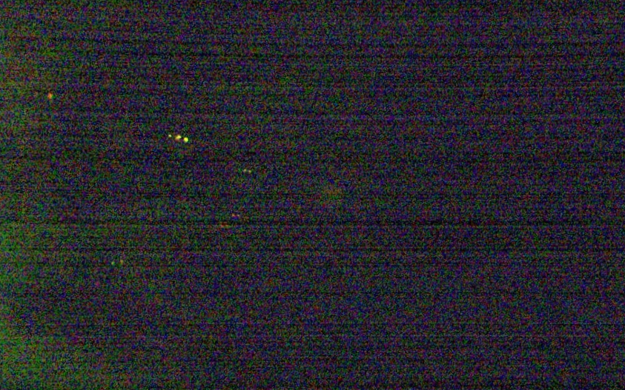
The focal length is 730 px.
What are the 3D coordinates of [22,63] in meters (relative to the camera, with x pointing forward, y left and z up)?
(13.04, 4.68, 2.04)

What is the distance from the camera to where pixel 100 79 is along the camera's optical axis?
995cm

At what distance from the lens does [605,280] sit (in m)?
5.99

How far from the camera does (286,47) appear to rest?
4.97 meters

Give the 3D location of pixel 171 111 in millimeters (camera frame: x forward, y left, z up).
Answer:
(10038, 1793, 1031)

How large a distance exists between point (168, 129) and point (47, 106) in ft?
6.39

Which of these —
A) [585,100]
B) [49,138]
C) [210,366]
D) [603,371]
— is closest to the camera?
[603,371]

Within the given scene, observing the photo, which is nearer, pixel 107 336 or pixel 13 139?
pixel 107 336

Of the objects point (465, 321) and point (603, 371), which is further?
point (603, 371)

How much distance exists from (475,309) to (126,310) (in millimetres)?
6234

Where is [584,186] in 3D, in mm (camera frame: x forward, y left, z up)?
(6807, -2623, 94)

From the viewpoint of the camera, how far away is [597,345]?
22.3 feet

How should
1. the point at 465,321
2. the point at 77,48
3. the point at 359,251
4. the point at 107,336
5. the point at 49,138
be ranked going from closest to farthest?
the point at 465,321, the point at 359,251, the point at 107,336, the point at 49,138, the point at 77,48

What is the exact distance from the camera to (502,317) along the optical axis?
4772 millimetres

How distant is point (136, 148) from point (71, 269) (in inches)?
66.4

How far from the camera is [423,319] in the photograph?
4429 mm

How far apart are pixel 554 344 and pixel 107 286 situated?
516cm

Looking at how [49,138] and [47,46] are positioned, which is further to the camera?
[47,46]

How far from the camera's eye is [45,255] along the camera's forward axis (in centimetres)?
954

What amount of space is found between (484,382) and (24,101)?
9639 mm

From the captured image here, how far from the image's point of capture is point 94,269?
963cm

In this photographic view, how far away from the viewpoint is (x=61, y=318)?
9.77 m

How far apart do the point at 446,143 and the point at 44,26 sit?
7446 mm
